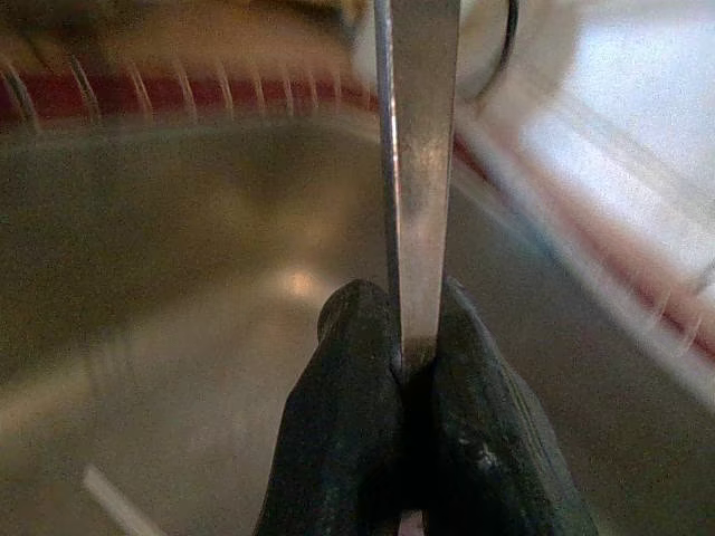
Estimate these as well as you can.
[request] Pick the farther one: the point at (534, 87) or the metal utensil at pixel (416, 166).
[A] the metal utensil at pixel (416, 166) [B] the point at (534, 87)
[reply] B
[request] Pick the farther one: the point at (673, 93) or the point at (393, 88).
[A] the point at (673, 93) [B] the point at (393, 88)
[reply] A
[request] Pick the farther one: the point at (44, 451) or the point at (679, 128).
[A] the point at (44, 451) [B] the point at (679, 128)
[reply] B
